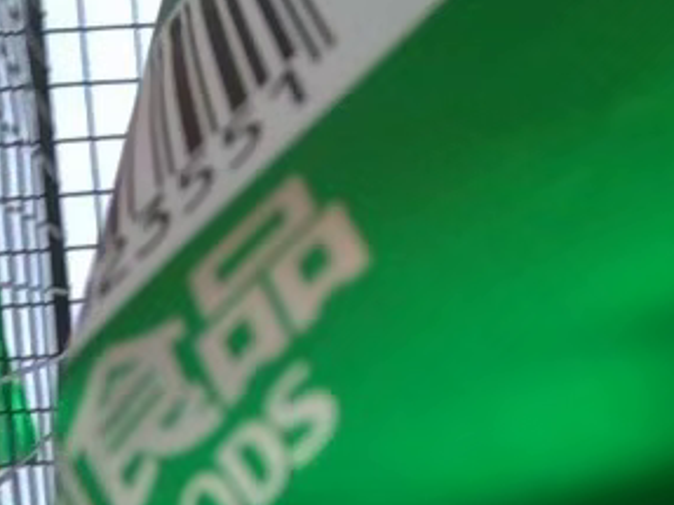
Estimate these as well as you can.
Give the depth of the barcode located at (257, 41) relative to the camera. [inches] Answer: Looks like 3.2 in.
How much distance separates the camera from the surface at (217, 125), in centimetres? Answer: Looks like 7.9 cm.
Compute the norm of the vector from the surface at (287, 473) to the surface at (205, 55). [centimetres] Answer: Roughly 4.1 cm.
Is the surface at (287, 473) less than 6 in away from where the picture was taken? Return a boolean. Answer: True
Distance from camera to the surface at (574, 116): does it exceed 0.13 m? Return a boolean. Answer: False
